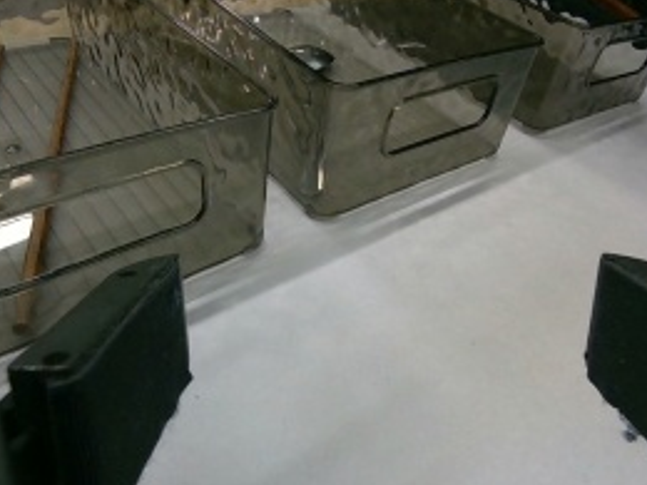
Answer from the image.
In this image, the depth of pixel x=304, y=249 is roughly 0.260 metres.
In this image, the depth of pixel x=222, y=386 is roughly 0.200 metres.
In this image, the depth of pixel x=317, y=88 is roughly 0.232 metres.
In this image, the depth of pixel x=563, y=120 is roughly 0.381 metres.
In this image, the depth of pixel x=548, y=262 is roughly 0.276 metres.
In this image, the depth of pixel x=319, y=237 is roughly 0.269 metres.
